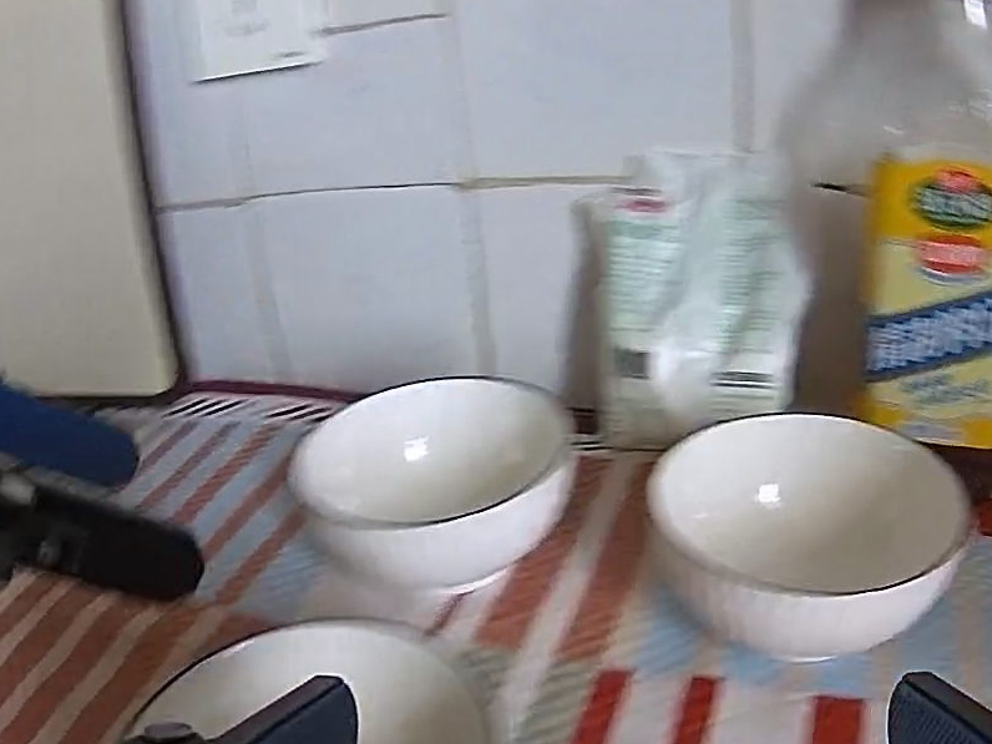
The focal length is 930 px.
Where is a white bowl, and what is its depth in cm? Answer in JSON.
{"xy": [809, 536], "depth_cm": 38.1}
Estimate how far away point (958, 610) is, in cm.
36.6
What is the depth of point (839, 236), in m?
0.440
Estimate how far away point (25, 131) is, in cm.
49.4
